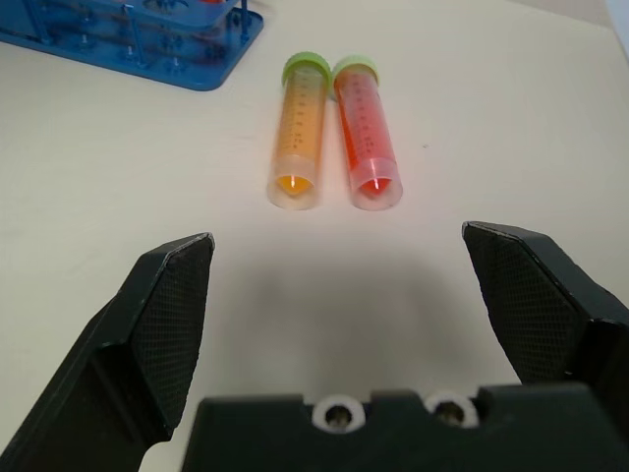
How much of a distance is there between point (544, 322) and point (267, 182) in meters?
0.170

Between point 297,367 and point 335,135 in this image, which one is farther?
point 335,135

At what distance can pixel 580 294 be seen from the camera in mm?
63

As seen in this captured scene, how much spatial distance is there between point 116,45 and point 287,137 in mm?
150

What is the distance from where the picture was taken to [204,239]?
0.327 feet

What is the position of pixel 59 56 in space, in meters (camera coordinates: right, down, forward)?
(-0.174, -0.125, 0.268)

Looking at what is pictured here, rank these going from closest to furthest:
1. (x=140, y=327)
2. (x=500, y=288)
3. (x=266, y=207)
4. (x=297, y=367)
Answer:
(x=140, y=327) → (x=500, y=288) → (x=297, y=367) → (x=266, y=207)

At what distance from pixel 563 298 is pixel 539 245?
0.014 meters

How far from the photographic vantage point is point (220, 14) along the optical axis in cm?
25.0

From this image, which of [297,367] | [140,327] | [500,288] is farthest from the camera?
[297,367]

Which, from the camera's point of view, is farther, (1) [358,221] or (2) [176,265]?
(1) [358,221]

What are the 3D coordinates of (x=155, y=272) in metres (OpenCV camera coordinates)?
(-0.028, 0.007, 0.072)

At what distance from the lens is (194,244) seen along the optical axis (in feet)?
0.295

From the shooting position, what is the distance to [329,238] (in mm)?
198

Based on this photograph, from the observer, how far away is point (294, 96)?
0.784 feet

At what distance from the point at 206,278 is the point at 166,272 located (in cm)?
2.6

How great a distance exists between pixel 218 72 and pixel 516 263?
0.245 metres

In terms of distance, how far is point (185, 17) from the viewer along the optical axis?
0.243 m

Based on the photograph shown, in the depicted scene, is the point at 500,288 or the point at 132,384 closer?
the point at 132,384

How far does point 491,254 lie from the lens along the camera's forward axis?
88 millimetres

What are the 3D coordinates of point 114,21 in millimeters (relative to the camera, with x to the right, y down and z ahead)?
(-135, -148, 266)

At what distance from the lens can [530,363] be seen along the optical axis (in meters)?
0.074
